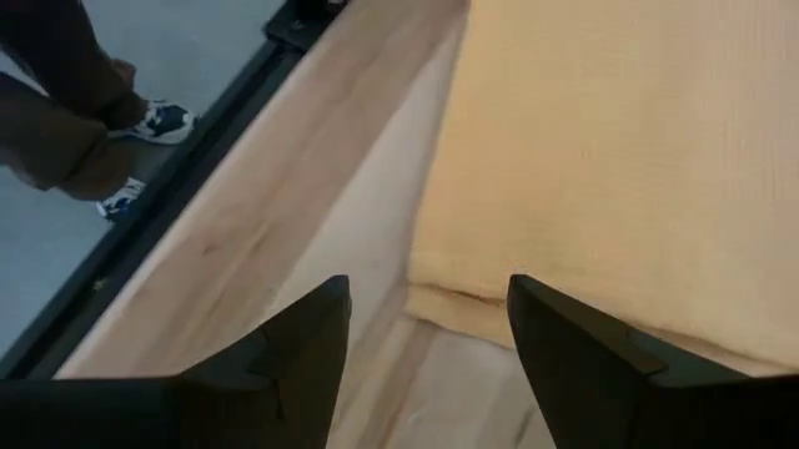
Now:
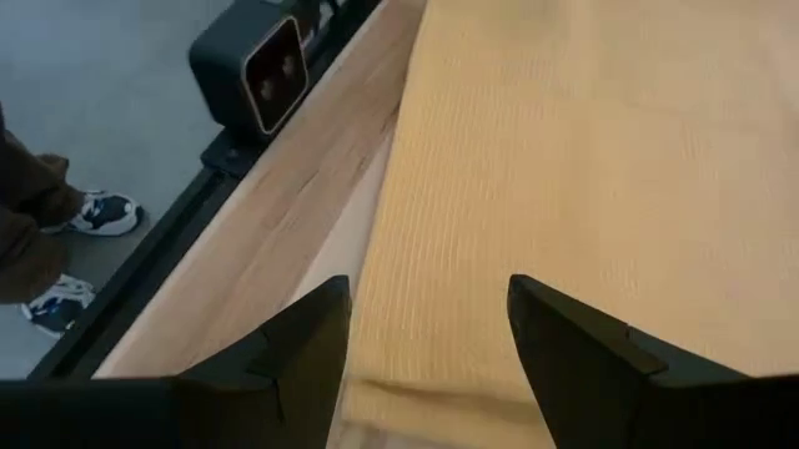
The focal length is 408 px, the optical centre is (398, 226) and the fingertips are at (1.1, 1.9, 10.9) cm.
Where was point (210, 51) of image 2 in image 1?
out of view
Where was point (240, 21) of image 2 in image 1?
out of view
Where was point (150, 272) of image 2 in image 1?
[201, 160]
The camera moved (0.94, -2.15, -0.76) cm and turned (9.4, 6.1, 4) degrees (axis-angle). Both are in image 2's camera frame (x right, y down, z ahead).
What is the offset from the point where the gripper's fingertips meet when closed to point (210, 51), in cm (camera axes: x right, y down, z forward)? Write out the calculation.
Match in image 1: out of view, so can't triangulate
Depth by eye ≈ 17.1 cm
Right of the camera = (x − centre x) × depth ÷ focal length = (210 − 398) × 17.1 ÷ 408 = -7.9 cm
Down from the camera = (y − centre y) × depth ÷ focal length = (51 − 226) × 17.1 ÷ 408 = -7.3 cm
From the fingertips = (right, down, depth) − fingertips = (-7.9, -7.3, 17.1) − (1.1, 1.9, 10.9) = (-9.0, -9.2, 6.2) cm
Is that point where the fingertips would close? no
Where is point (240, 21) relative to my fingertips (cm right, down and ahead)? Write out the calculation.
Match in image 1: out of view, so can't triangulate
Depth by eye ≈ 18.0 cm
Right of the camera = (x − centre x) × depth ÷ focal length = (240 − 398) × 18.0 ÷ 408 = -7.0 cm
Down from the camera = (y − centre y) × depth ÷ focal length = (21 − 226) × 18.0 ÷ 408 = -9.0 cm
From the fingertips = (right, down, depth) − fingertips = (-7.0, -9.0, 18.0) − (1.1, 1.9, 10.9) = (-8.1, -10.9, 7.1) cm
Is that point where the fingertips would close? no
